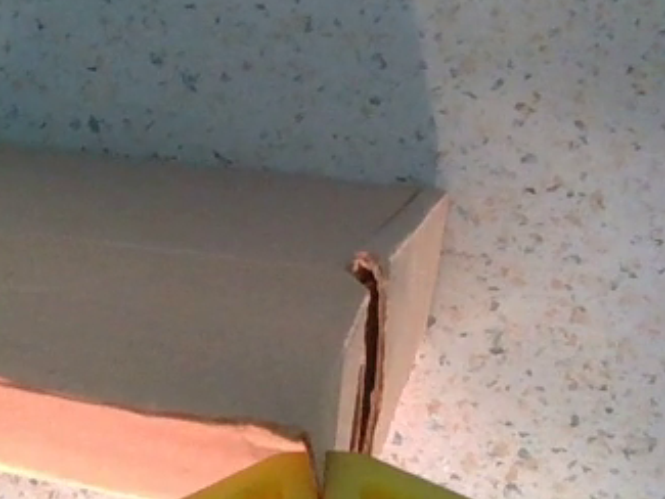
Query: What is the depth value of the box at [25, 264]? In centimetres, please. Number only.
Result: 12.2
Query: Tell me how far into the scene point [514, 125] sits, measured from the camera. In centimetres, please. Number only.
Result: 20.5
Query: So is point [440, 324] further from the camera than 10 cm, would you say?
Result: Yes
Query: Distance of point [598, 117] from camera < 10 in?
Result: Yes
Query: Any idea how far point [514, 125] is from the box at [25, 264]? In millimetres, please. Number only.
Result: 130
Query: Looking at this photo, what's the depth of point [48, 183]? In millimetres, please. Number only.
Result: 182
